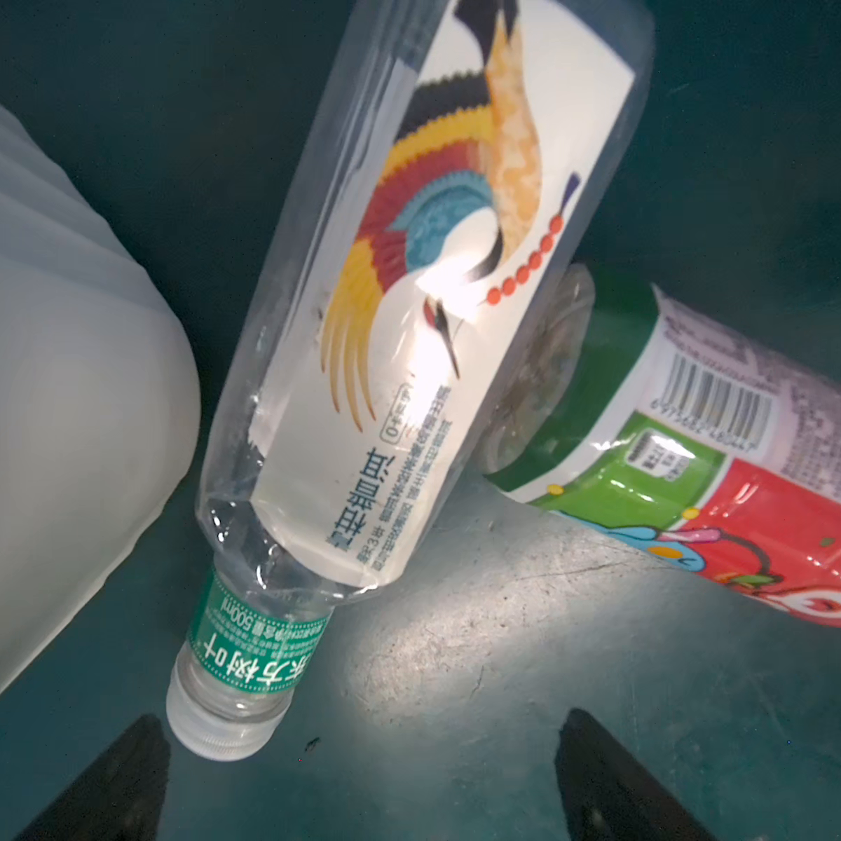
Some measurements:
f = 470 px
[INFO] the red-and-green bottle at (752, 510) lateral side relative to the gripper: right
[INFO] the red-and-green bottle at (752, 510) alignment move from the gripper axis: right: 9.8 cm and up: 2.0 cm
